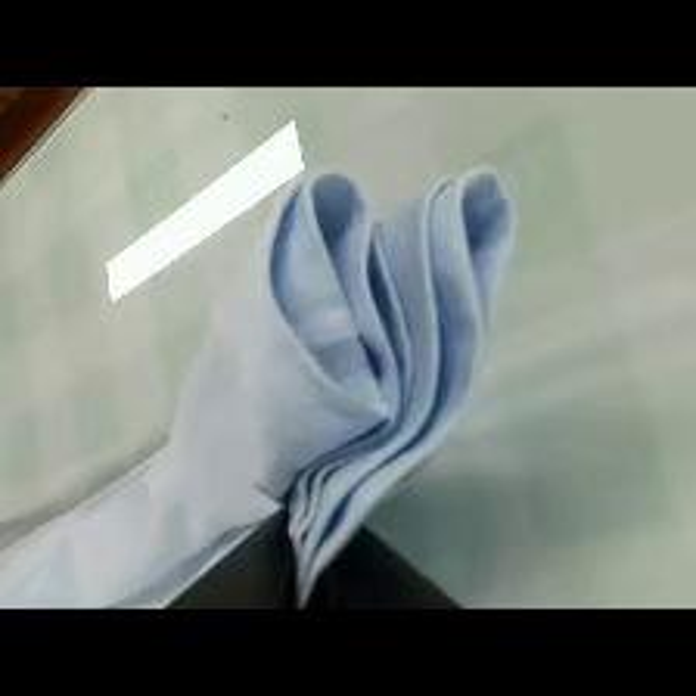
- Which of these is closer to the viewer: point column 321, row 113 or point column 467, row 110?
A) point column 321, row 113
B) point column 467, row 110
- B
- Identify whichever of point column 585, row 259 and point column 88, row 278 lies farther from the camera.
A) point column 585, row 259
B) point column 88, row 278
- B
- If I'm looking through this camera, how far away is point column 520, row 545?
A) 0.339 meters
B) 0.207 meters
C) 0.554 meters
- B
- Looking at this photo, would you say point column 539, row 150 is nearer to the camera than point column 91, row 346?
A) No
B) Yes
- B
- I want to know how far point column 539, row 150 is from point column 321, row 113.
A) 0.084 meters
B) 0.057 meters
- A
